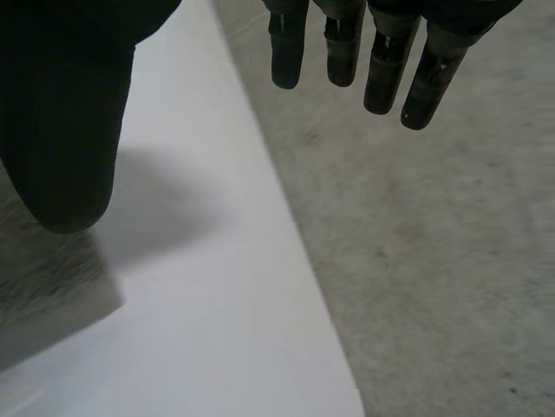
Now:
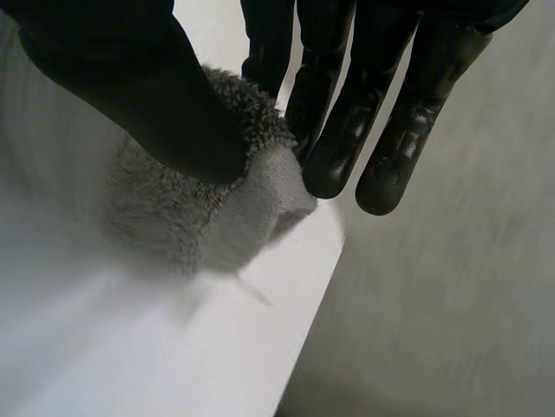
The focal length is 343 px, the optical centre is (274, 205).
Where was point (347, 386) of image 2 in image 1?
out of view
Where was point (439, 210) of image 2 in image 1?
[480, 404]
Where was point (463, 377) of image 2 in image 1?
out of view
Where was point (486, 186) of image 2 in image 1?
[539, 382]
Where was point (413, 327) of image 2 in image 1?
out of view
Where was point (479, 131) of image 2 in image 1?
[523, 316]
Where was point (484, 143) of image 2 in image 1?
[530, 331]
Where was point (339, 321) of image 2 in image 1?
out of view
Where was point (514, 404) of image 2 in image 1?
out of view
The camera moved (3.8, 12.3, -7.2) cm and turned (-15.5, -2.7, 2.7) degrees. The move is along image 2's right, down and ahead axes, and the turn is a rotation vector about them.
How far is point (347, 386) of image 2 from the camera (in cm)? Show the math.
In image 1: out of view, so can't triangulate
Estimated depth ≈ 78.8 cm
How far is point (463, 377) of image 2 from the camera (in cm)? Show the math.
In image 1: out of view, so can't triangulate
Estimated depth ≈ 67.1 cm
